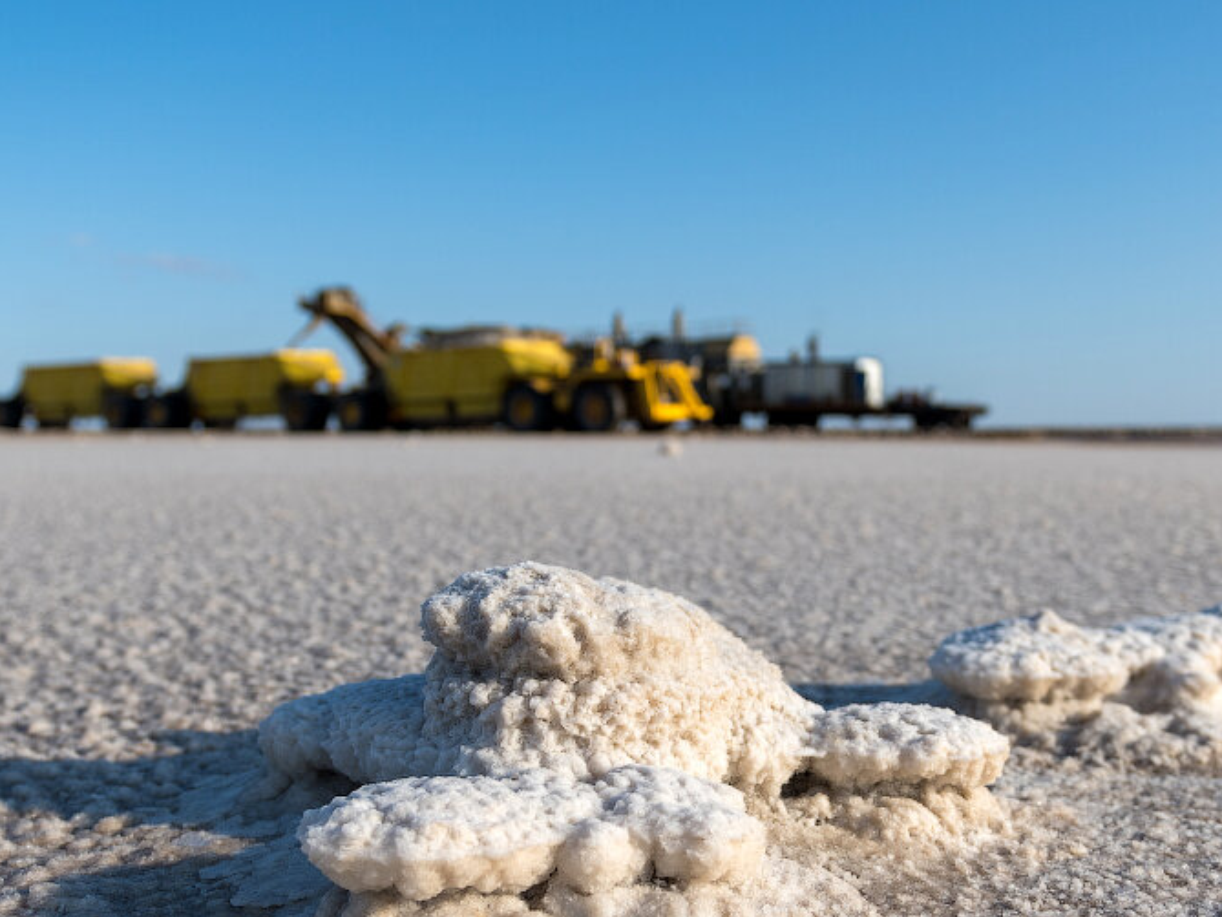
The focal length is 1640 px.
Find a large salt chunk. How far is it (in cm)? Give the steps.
Position in the image: (556, 693)
Edge pixels: (258, 729), (811, 706)
Size in pixels = √((811 - 258)² + (729 - 706)²) = 553 px
True size ≈ 31.1 cm
Depth = focal length · true size / size in pixels = 1640 · 31.1 / 553 = 92.2 cm
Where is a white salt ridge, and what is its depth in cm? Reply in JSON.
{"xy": [1164, 673], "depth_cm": 103.7}
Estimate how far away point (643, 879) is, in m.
0.858
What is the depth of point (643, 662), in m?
0.917
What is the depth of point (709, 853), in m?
0.849
